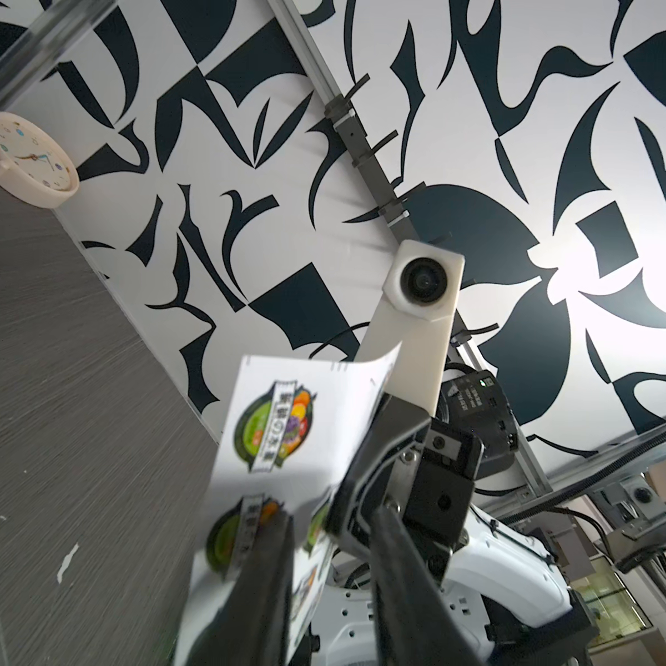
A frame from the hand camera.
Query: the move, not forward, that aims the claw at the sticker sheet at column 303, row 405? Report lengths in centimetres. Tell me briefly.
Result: About 0.5 centimetres to the left and 3.5 centimetres up.
